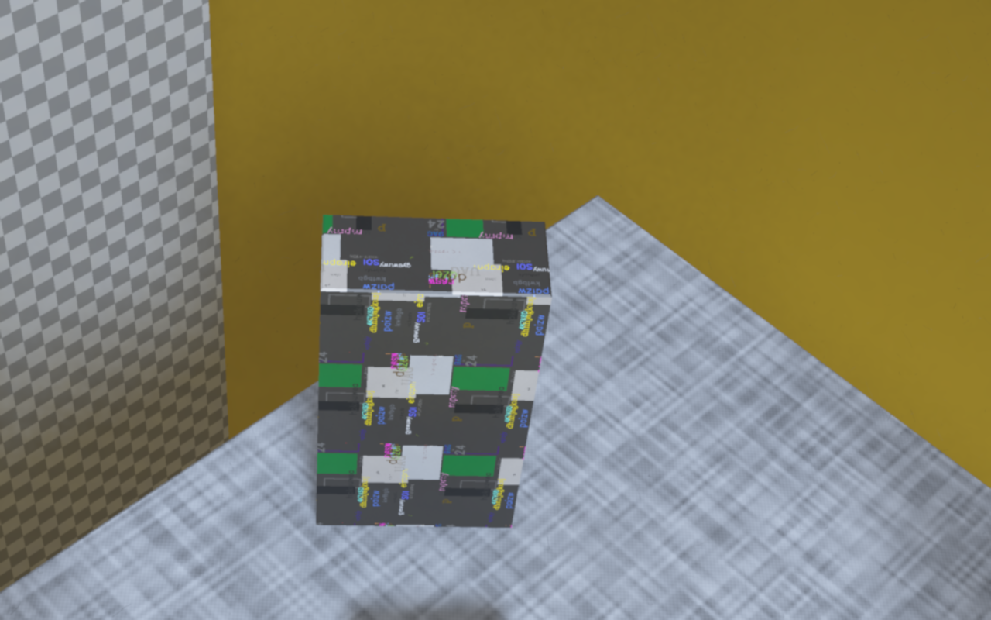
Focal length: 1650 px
Assess if the surface at (129, 19) is at a larger distance from the camera than the box at (427, 368). Answer yes or no. -> Yes.
Estimate the real-world distance between the surface at (129, 19) and the box at (427, 368). Reply in plain English. -> Just about 0.519 m.
What's the depth of the surface at (389, 346) in this frame? Reply in plain English. -> It's roughly 0.650 m from the lens.
Guess how far the surface at (388, 324) is from the lens. Reply in plain English. -> Depth: 0.641 m.
Need the farther of the surface at (166, 80) and the surface at (509, 368) from the camera. Reply in plain English. -> That's the surface at (166, 80).
